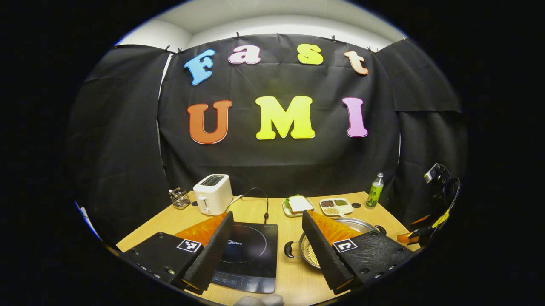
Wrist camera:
<question>What's the depth of the spot at (205, 98) in this frame in inches? Roughly is fine. Use a full sentence.</question>
<answer>In camera coordinates, the spot at (205, 98) has a depth of 29 inches.</answer>
<question>How far is the spot at (374, 120) from where the picture was taken in inches? Roughly is fine. Use a full sentence.</question>
<answer>The range from the camera to the spot at (374, 120) is 27 inches.</answer>
<question>60 inches — is the spot at (370, 129) closer than that to the camera?</question>
<answer>Yes.</answer>
<question>Depth reading at the spot at (310, 94) in inches? Roughly is fine. Use a full sentence.</question>
<answer>The depth of the spot at (310, 94) is 29 inches.</answer>
<question>depth of the spot at (365, 69)
[inches] Roughly is fine. Use a full sentence.</question>
<answer>The spot at (365, 69) sits 25 inches from the camera.</answer>
<question>Let me know the depth of the spot at (308, 148). [inches] Roughly is fine. Use a full sentence.</question>
<answer>Measured from the camera, the spot at (308, 148) is 30 inches away.</answer>
